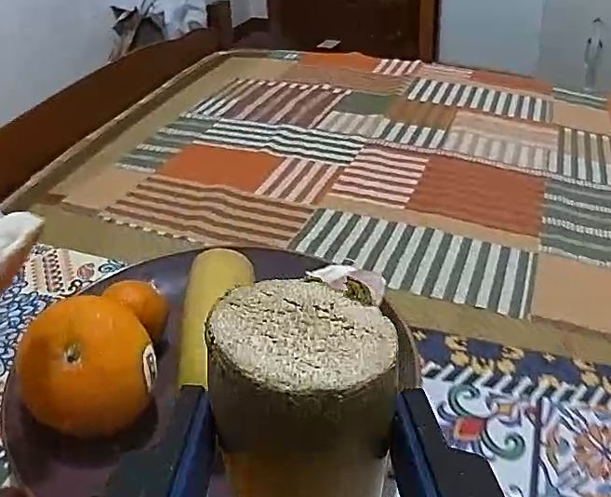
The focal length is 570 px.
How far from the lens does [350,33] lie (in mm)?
2660

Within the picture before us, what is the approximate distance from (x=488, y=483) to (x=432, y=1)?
2075mm

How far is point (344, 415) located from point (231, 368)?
0.067 ft

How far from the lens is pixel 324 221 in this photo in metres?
0.733

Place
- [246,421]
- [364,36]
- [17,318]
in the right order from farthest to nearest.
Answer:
[364,36] > [17,318] > [246,421]

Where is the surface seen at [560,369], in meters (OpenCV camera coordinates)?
(0.133, 0.062, 0.276)

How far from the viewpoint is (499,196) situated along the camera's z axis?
772 mm

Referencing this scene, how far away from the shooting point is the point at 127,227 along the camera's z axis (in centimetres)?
74.7

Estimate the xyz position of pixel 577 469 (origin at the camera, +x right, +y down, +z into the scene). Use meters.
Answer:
(0.122, 0.098, 0.224)

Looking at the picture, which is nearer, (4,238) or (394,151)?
(4,238)

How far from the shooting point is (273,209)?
0.762 metres

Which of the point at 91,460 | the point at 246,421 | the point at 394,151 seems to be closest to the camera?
the point at 246,421

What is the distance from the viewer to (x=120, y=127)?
1.025 metres

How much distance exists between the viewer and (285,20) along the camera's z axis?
276.0 cm

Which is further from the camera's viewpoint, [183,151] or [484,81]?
[484,81]

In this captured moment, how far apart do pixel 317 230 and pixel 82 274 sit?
1.292 ft

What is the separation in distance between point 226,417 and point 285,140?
0.859m

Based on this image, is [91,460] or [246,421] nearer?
[246,421]

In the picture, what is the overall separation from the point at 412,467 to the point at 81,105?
99.8cm

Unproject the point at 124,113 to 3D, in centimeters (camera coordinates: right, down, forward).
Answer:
(-35.0, -26.4, 105.8)

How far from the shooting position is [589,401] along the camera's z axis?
0.255m

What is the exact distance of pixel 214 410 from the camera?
107mm

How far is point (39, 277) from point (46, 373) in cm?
16.9
